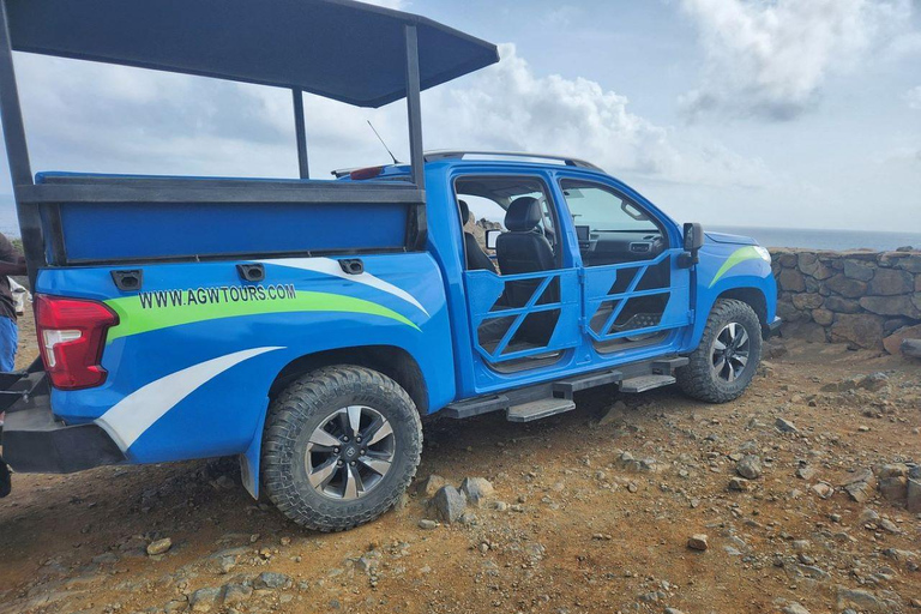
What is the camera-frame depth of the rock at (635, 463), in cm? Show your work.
Edges: (617, 458), (658, 469)
Physical size across the view ≈ 27.3 cm
Size in pixels = √((658 - 617)² + (469 - 458)²) = 42 px
Focal length ≈ 580 px
Depth = focal length · physical size / size in pixels = 580 · 27.3 / 42 = 377.0 cm
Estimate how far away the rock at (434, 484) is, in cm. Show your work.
Edges: (418, 495), (440, 476)
Physical size across the view ≈ 17.4 cm
Size in pixels = √((440 - 418)² + (495 - 476)²) = 29 px
Depth = focal length · physical size / size in pixels = 580 · 17.4 / 29 = 348.0 cm
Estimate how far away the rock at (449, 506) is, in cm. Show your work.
Edges: (449, 484), (449, 523)
Physical size across the view ≈ 21.3 cm
Size in pixels = 523 - 484 = 39 px
Depth = focal length · physical size / size in pixels = 580 · 21.3 / 39 = 316.8 cm
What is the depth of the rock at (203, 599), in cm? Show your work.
Edges: (189, 599), (219, 599)
Physical size across the view ≈ 12.9 cm
Size in pixels = 219 - 189 = 30 px
Depth = focal length · physical size / size in pixels = 580 · 12.9 / 30 = 249.4 cm
